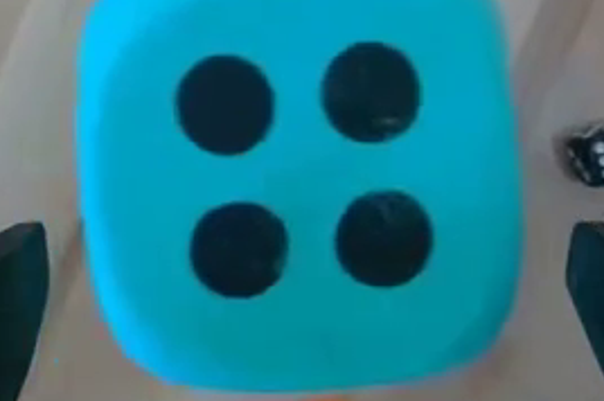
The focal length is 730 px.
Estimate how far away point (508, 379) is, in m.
0.20
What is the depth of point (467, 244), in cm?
12.6
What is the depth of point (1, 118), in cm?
21.1
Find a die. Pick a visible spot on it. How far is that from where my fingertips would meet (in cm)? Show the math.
Where the fingertips would meet: at (312, 249), depth ~ 11.0 cm
Die: at (296, 138), depth ~ 12.7 cm
Ahead = object depth - fingertip depth = 12.7 - 11.0 = 1.7 cm
Right of the fingertips ~ -0.1 cm
Down from the fingertips ~ -1.6 cm
Straight-line distance = sqrt(ahead**2 + right**2 + down**2) = sqrt(1.7**2 + (-0.1)**2 + (-1.6)**2) = 2.3 cm
